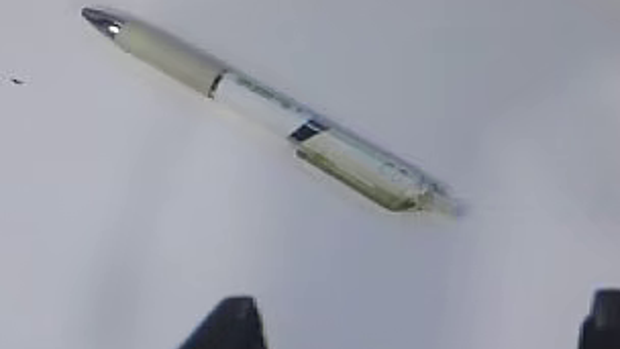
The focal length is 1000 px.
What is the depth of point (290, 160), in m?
0.353
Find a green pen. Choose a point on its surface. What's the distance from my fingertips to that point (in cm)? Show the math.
Where the fingertips would meet: pixel (418, 321), depth ≈ 12.1 cm
Green pen: pixel (266, 109), depth ≈ 35.0 cm
Ahead = object depth - fingertip depth = 35.0 - 12.1 = 22.9 cm
Right of the fingertips ≈ -5.5 cm
Down from the fingertips ≈ -2.6 cm
Total distance = √(ahead² + right² + down²) = √(22.9² + (-5.5)² + (-2.6)²) = 23.7 cm
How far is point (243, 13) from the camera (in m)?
0.362
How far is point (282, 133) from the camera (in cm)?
34.9
